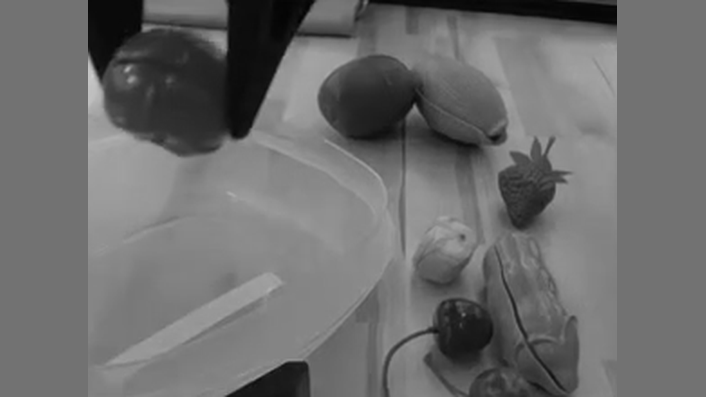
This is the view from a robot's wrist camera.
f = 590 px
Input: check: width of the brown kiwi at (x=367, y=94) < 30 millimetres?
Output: no
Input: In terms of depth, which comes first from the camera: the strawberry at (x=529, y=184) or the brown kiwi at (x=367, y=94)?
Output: the strawberry
